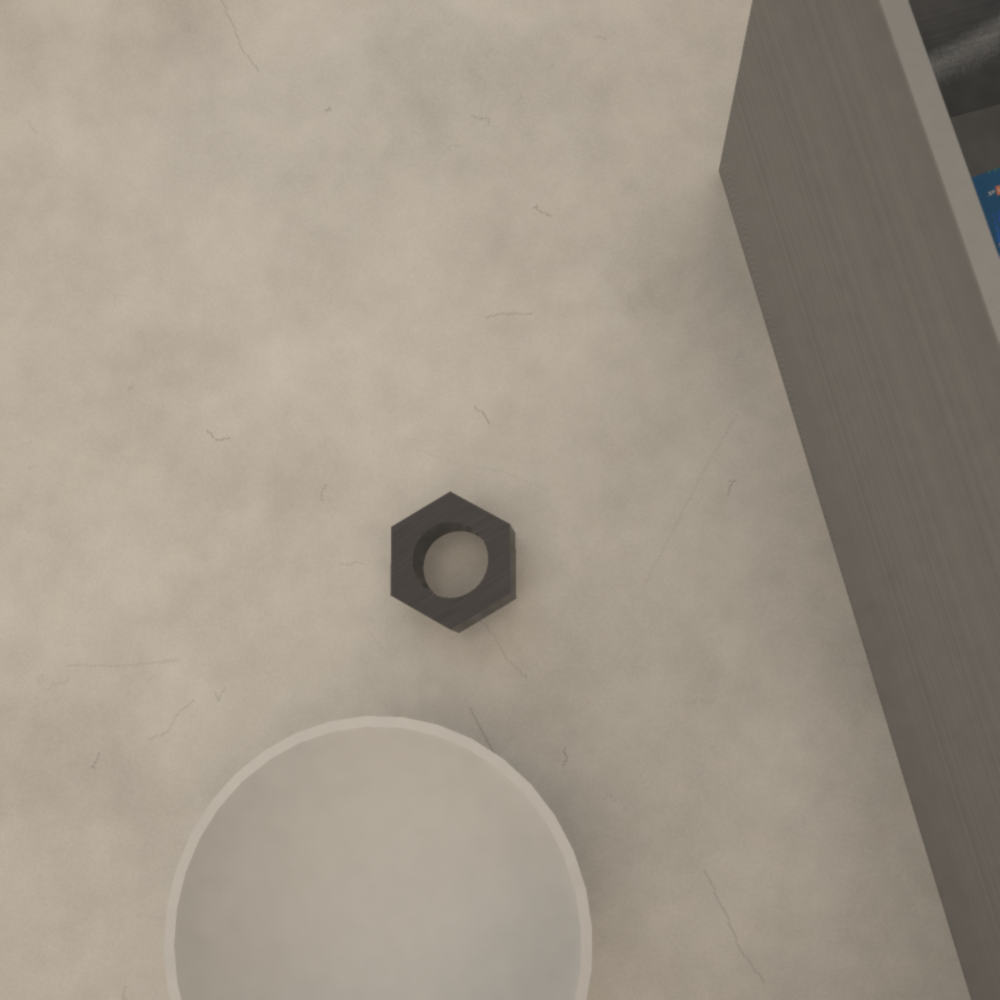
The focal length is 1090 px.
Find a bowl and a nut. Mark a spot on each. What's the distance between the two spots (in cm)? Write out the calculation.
Bowl: pixel (378, 876), depth ≈ 34.9 cm
Nut: pixel (418, 543), depth ≈ 35.2 cm
Difference in the image plane ≈ 10.7 cm
Depth difference = 35.2 − 34.9 = 0.3 cm
Total distance = √(difference in the image plane² + depth difference²) = √(10.7² + 0.3²) = 10.7 cm
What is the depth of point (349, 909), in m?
0.348
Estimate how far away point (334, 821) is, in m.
0.350
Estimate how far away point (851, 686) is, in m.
0.348
